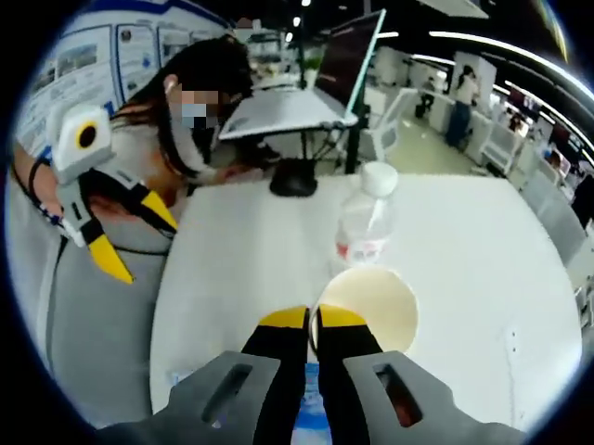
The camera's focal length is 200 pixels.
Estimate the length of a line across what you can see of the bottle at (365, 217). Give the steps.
Physical span ~ 5.4 cm
Endpoints: (341, 215), (394, 221)
Span in the image = sqrt((394 - 341)**2 + (221 - 215)**2) = 53 px
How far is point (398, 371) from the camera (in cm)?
4.2
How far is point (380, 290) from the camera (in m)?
0.11
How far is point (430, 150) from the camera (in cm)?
238.3
